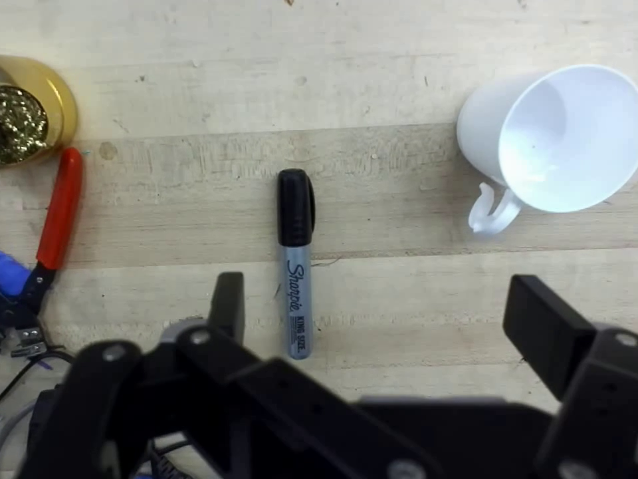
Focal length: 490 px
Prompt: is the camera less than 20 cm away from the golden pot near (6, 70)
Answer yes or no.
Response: no

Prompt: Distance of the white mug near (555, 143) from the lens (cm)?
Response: ~32.4 cm

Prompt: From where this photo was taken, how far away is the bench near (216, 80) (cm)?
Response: ~31.1 cm

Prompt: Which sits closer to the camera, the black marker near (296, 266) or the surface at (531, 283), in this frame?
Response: the surface at (531, 283)

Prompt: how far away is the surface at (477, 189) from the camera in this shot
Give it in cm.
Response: ~34.3 cm

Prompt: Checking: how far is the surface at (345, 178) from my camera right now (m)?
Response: ~0.336 m

